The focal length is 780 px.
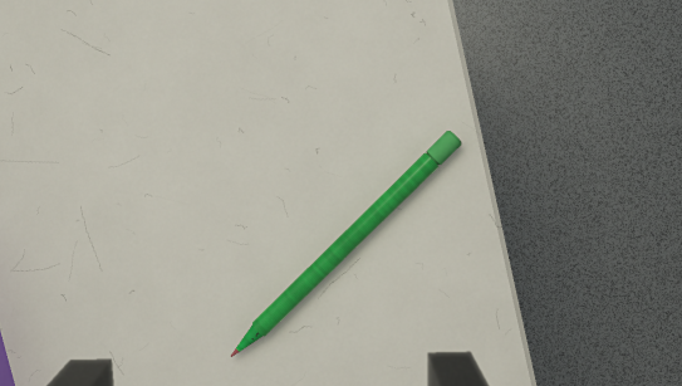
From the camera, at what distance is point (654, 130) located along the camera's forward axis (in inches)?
42.48

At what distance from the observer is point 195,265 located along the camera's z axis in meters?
0.34

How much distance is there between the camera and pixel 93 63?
1.168 ft

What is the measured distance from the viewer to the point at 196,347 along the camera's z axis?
13.57 inches

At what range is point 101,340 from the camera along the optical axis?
353 mm

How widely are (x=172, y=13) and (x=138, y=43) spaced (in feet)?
0.07

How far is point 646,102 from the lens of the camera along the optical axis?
1082mm

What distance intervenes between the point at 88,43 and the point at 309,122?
0.11m

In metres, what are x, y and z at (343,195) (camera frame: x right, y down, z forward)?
(0.001, 0.001, 0.334)

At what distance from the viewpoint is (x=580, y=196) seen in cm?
109.4

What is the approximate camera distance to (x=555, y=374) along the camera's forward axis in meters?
1.10

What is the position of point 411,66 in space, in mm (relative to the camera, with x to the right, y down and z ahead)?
(29, -53, 330)

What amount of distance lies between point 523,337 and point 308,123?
126 mm

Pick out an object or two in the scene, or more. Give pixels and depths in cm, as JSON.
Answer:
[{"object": "pen", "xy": [351, 238], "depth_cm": 32.5}]
